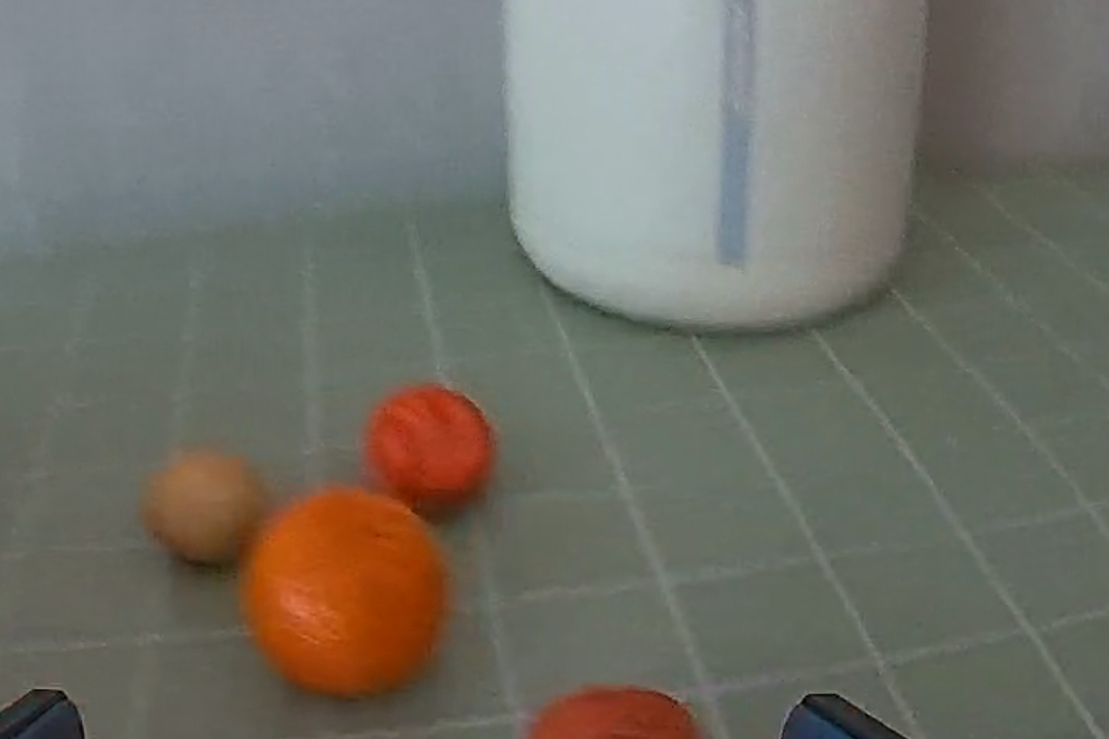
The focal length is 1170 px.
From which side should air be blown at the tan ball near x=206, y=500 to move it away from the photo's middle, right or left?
right
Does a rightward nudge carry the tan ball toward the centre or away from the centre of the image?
toward the centre
